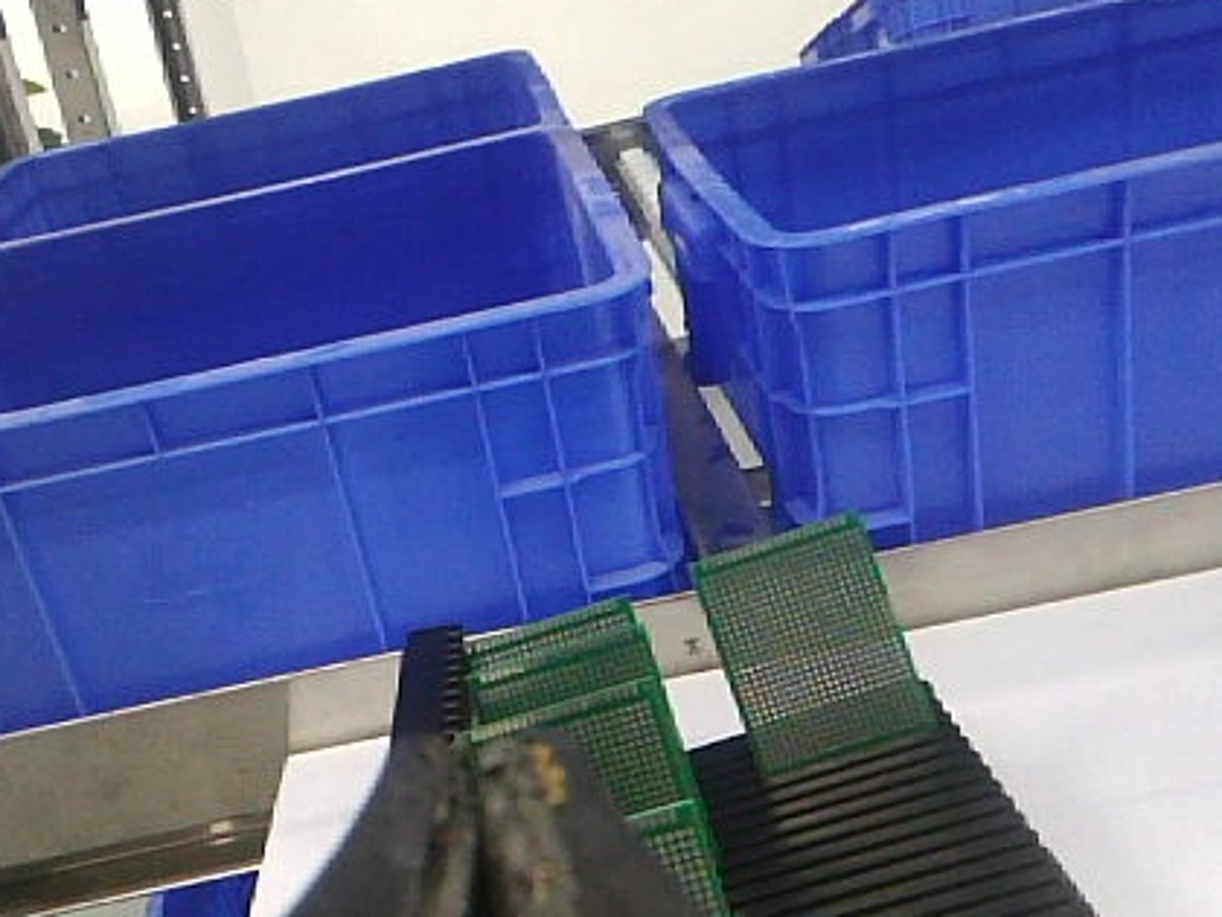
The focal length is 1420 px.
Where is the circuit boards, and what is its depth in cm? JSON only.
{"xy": [813, 638], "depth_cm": 47.3}
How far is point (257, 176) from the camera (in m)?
1.149
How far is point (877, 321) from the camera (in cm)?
57.7
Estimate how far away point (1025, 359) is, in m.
0.589
